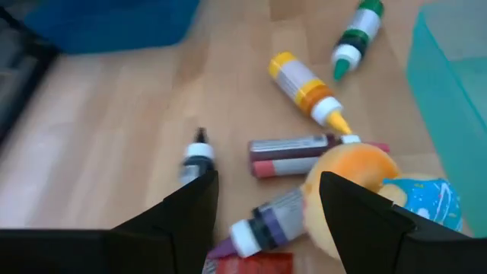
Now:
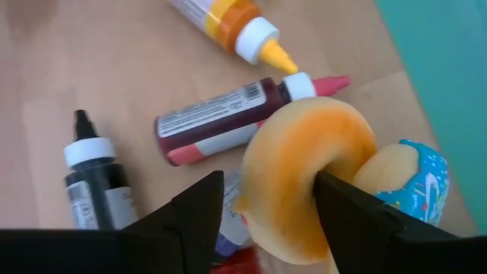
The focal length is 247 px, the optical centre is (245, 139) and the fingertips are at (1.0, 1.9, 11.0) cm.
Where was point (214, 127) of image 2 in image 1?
[289, 153]
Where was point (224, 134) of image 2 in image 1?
[294, 160]
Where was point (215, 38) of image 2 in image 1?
[300, 105]
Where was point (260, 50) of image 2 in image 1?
[327, 116]
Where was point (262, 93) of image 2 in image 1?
[325, 139]
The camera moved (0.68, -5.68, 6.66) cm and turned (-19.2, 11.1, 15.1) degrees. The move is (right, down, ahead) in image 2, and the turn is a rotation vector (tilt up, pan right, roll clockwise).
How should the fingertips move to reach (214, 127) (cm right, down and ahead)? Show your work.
Match in image 1: (289, 153)
Lens distortion: small
Corrected for the turn = (289, 153) rotated by (19.2, -11.1, -15.1) degrees = (233, 63)
Shift in y = 63 - 127 = -64 px
Pixels from centre = 63 - 139 = -76 px
Depth = (focal length * move down - pixels from centre * move ahead) / shift = (247 * (-5.68) - (-76) * 6.66) / (-64) = (-1402.96 - (-506.16)) / (-64) = -896.8 / (-64) = 14.0 cm
Right of the camera = (x - centre x) * depth / focal length = (214 - 245) * 14.0 / 247 = -1.8 cm
Down from the camera = (y - centre y) * depth / focal length = (127 - 139) * 14.0 / 247 = -0.7 cm
From the fingertips = (right, down, depth) - fingertips = (-1.8, -0.7, 14.0) - (1.0, 1.9, 11.0) = (-2.8, -2.6, 3.0) cm
If I closed now, would that point be between the fingertips? no
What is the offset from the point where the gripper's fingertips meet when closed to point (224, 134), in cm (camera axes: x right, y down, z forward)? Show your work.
Match in image 1: (294, 160)
Lens distortion: small
Corrected for the turn = (294, 160) rotated by (19.2, -11.1, -15.1) degrees = (239, 69)
Shift in y = 69 - 134 = -65 px
Pixels from centre = 69 - 139 = -70 px
Depth = (focal length * move down - pixels from centre * move ahead) / shift = (247 * (-5.68) - (-70) * 6.66) / (-65) = (-1402.96 - (-466.2)) / (-65) = -936.76 / (-65) = 14.4 cm
Right of the camera = (x - centre x) * depth / focal length = (224 - 245) * 14.4 / 247 = -1.2 cm
Down from the camera = (y - centre y) * depth / focal length = (134 - 139) * 14.4 / 247 = -0.3 cm
From the fingertips = (right, down, depth) - fingertips = (-1.2, -0.3, 14.4) - (1.0, 1.9, 11.0) = (-2.2, -2.2, 3.4) cm
If I closed now, would that point be between the fingertips? no
